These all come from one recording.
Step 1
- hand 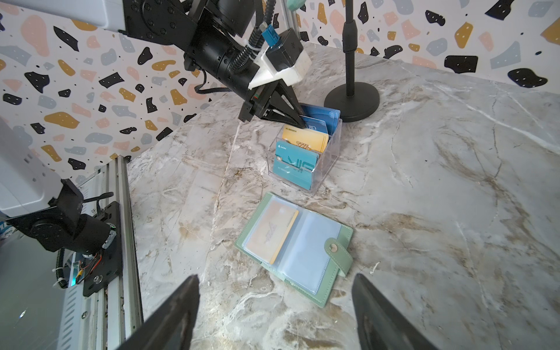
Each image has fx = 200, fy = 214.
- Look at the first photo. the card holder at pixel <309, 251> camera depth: 27.4 cm
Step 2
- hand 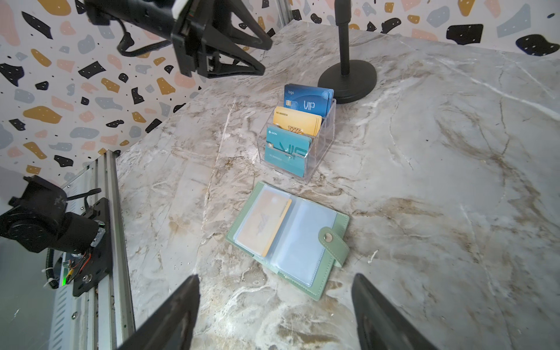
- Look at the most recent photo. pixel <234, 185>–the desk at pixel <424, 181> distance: 29.3 cm
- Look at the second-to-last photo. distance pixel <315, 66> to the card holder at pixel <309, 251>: 50.5 cm
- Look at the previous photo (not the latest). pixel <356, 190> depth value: 31.5 cm
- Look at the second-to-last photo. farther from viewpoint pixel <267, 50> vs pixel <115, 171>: Pixel <115, 171>
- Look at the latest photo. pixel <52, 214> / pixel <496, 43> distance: 79.7 cm
